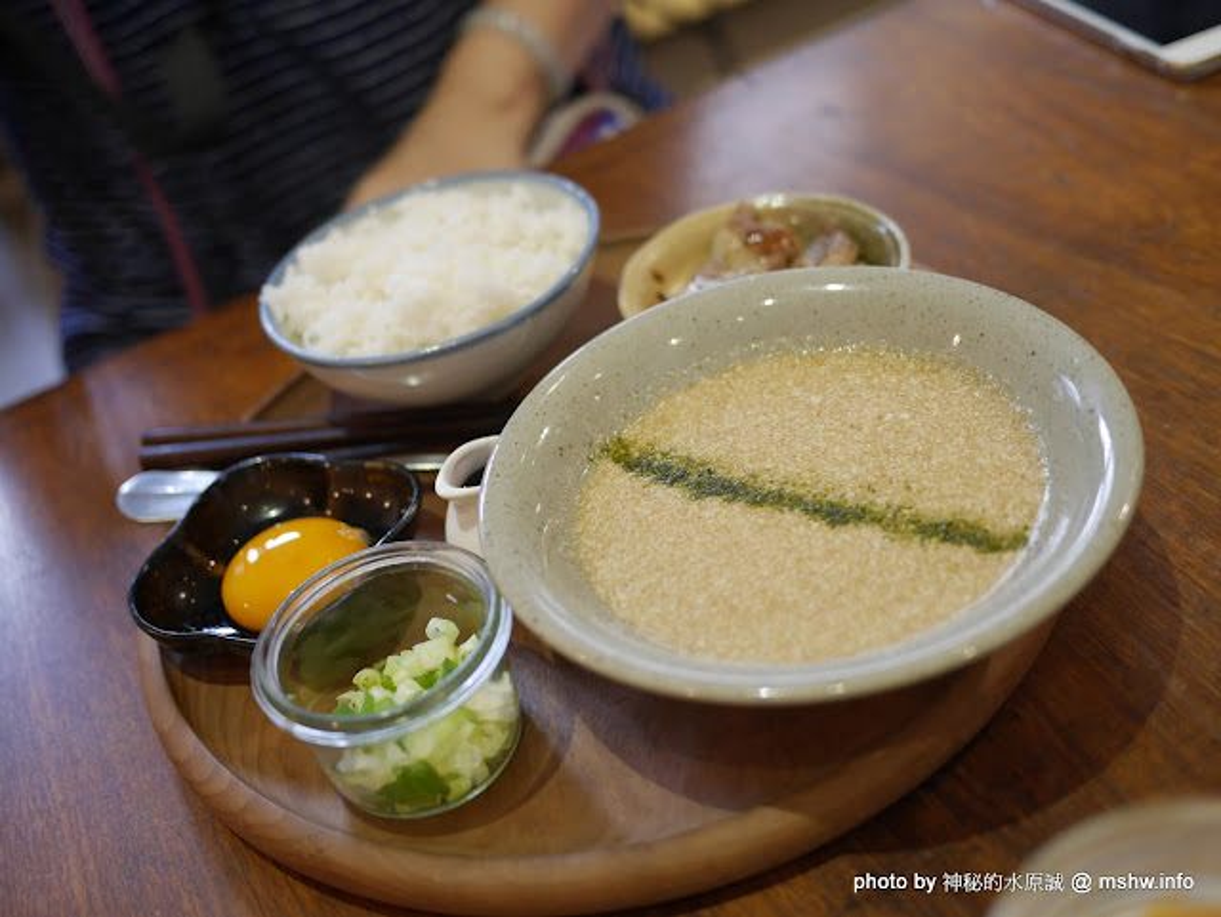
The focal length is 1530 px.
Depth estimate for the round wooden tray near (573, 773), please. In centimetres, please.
~41.5 cm.

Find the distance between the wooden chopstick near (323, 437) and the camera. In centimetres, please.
~53.8 cm.

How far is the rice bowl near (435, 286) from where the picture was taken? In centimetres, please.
~53.4 cm.

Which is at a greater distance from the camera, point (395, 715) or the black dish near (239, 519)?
The black dish near (239, 519).

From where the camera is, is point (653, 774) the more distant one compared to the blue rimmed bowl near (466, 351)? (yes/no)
No.

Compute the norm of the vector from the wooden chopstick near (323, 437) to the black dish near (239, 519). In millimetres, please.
~46 mm.

